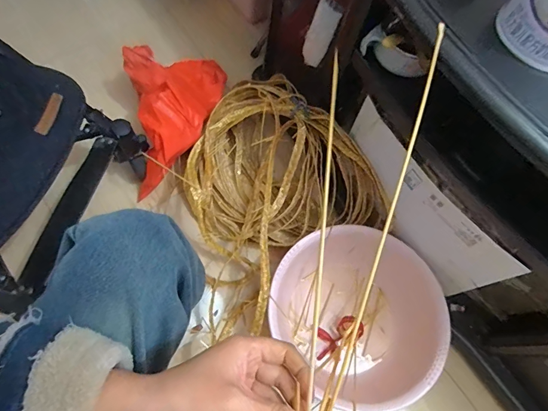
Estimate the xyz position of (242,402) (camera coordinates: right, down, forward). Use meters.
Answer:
(-0.024, 0.152, 0.283)

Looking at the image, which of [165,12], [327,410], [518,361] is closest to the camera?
[327,410]

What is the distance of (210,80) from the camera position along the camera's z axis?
3.146 ft

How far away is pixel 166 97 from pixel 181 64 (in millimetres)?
141

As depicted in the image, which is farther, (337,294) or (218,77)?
(218,77)

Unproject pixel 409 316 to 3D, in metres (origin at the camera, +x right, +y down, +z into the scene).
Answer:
(0.295, 0.244, 0.835)

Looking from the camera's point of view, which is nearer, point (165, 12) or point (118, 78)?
point (118, 78)

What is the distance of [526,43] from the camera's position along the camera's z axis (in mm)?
448

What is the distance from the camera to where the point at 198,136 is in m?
0.859

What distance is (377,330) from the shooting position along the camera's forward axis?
34.43 inches

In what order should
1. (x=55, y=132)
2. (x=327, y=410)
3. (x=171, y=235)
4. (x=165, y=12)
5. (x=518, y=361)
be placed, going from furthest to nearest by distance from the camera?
(x=165, y=12) > (x=518, y=361) > (x=55, y=132) > (x=171, y=235) > (x=327, y=410)

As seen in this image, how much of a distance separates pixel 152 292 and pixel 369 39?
560 millimetres

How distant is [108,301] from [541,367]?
0.762 metres

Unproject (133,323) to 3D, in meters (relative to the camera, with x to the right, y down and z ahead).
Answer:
(-0.138, 0.115, 0.349)

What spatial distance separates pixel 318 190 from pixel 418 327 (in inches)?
13.99

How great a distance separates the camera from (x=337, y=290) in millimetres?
889

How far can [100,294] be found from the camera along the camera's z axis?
13.01 inches

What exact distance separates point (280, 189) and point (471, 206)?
384mm

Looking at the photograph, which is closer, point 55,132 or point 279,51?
point 55,132

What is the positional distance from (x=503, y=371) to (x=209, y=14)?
1291 mm

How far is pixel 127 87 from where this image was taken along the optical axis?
0.998 m

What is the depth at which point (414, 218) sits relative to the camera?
807 mm

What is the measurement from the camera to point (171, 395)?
0.285 m
